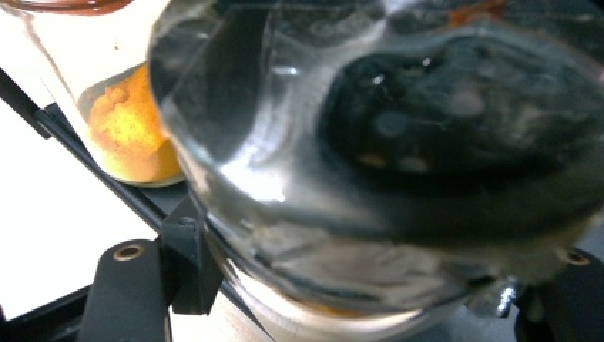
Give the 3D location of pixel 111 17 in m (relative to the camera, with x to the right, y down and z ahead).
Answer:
(-0.058, -0.047, 0.094)

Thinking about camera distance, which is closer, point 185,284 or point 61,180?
point 185,284

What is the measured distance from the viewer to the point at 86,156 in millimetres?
173

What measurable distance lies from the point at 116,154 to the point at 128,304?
0.110 metres

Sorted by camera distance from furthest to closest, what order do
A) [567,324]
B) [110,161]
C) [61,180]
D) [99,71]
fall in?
[61,180] > [110,161] > [99,71] > [567,324]

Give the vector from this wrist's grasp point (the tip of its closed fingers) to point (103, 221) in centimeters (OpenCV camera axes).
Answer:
(-11.6, 2.1, 5.4)

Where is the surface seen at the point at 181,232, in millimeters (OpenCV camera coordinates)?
(-27, 14, 71)

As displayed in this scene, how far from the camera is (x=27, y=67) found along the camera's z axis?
22.2cm

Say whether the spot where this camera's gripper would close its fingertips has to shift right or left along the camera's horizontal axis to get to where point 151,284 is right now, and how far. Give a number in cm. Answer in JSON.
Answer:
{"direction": "left", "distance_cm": 3.7}

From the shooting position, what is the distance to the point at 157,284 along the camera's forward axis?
0.187 ft

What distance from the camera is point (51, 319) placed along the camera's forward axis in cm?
6.0

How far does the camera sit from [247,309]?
14.3 cm

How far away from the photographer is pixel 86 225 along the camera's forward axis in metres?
0.164

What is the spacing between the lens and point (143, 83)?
116mm

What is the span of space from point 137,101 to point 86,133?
3.5 centimetres

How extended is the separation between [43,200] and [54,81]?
0.090 metres

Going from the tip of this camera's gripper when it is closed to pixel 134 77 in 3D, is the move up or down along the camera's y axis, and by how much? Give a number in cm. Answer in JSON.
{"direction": "up", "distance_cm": 4.0}

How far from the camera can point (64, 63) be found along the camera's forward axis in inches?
4.17

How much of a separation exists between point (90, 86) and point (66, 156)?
10.1 centimetres

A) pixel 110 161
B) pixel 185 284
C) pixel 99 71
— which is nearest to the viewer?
pixel 185 284

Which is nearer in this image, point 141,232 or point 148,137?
point 148,137

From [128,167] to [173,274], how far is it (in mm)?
96

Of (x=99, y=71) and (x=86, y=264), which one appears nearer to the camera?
(x=99, y=71)

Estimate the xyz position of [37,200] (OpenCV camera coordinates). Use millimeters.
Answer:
(-146, 16, 170)

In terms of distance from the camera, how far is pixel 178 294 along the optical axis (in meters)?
0.072

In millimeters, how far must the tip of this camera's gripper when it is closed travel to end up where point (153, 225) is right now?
98
